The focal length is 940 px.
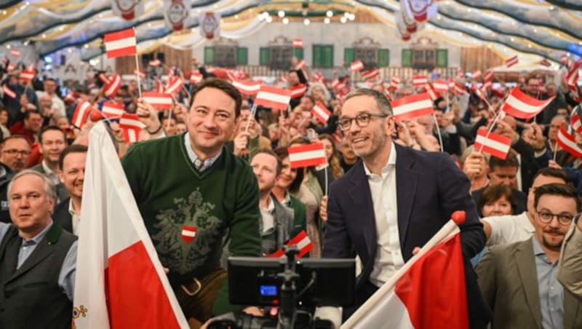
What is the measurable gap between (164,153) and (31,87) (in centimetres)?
1474

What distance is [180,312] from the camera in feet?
14.3

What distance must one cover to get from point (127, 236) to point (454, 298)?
1549 millimetres

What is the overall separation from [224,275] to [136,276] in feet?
1.77

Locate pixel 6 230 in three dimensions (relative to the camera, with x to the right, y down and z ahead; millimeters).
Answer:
(-1508, 349, 4961)

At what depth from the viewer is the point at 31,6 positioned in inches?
1177

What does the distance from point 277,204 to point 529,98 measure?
2.40m

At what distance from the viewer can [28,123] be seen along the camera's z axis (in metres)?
12.6

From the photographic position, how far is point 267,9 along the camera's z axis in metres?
47.0

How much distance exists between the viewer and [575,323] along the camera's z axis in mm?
4629

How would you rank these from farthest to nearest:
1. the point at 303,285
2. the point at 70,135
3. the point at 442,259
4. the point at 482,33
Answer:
the point at 482,33
the point at 70,135
the point at 442,259
the point at 303,285

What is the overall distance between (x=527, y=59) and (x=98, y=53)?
19.8 metres

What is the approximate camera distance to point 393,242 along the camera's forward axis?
450 cm

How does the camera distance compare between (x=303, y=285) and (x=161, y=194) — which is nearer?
(x=303, y=285)

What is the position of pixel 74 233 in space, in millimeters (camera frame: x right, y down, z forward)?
(-1359, 432, 5883)

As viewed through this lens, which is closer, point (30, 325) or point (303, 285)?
point (303, 285)

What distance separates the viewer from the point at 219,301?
4.46 metres

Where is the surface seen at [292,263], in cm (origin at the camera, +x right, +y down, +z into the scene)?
(0, 35, 333)

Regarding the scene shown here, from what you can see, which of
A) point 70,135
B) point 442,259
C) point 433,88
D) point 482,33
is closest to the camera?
point 442,259

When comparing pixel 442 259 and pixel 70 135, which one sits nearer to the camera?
pixel 442 259

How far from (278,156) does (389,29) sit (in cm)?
4341

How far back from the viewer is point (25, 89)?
1731cm

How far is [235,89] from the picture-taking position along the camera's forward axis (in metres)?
4.64
